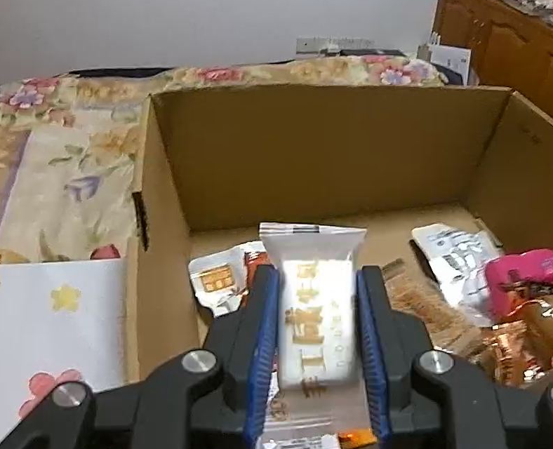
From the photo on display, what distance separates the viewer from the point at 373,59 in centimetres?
130.0

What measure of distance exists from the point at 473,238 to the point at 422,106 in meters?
0.118

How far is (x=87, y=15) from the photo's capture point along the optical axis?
1.649 m

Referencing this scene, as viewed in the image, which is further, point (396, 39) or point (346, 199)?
point (396, 39)

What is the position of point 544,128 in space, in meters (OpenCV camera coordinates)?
(0.215, -0.073, 0.293)

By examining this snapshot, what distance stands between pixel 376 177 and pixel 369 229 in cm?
4.6

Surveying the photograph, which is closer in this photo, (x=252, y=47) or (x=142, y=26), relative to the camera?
(x=142, y=26)

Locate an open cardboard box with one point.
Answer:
(163, 265)

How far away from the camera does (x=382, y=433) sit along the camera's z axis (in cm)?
7.0

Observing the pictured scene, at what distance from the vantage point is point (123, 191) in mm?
812

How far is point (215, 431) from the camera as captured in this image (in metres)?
0.072

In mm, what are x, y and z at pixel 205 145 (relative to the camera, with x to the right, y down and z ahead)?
(-51, -55, 302)

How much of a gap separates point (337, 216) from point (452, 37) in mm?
1983

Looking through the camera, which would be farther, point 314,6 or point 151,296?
point 314,6

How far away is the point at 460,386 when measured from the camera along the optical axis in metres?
0.072

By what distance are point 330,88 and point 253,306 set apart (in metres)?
0.227

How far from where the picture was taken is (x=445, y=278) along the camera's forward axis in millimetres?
310

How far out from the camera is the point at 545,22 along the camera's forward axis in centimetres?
131.8
